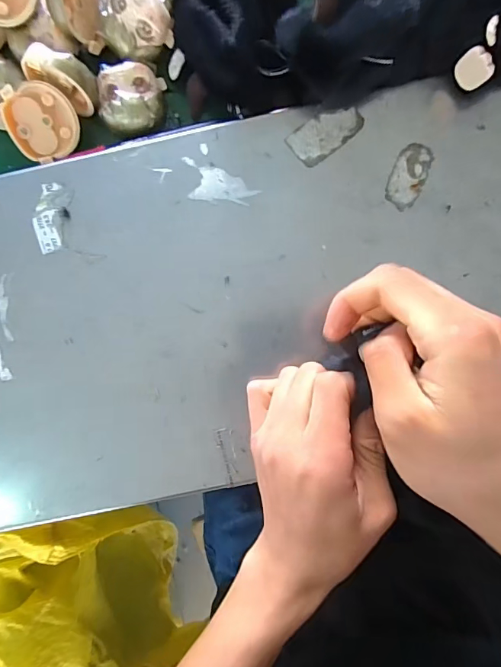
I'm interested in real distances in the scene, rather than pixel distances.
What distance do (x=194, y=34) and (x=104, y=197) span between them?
0.398 ft

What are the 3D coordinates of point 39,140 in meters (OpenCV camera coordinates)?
(-0.152, -0.138, 0.305)

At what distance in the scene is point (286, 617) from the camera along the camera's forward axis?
0.248m

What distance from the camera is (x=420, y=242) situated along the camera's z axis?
11.39 inches

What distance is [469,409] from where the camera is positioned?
179mm

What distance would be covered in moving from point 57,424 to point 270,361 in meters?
0.153

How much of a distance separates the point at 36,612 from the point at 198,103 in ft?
1.737

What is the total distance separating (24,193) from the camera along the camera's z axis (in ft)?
0.944

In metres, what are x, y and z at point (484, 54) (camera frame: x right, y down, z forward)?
(0.135, -0.161, 0.256)

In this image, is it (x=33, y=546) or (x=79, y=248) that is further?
(x=33, y=546)

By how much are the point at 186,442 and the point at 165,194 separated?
0.168m

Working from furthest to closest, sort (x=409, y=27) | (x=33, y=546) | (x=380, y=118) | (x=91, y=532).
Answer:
(x=91, y=532), (x=33, y=546), (x=380, y=118), (x=409, y=27)

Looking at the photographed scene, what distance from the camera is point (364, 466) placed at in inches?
9.43

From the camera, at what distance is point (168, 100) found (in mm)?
321

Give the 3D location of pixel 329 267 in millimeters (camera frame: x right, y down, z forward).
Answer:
(52, -44, 287)

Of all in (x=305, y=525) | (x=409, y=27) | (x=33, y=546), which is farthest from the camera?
(x=33, y=546)

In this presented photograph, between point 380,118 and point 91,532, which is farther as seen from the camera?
point 91,532

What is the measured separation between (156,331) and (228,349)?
2.03 inches

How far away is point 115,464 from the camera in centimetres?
29.3

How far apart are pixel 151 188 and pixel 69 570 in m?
0.461

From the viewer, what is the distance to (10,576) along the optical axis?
0.455m

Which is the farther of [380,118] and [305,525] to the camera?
[380,118]

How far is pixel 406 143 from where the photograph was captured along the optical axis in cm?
28.7
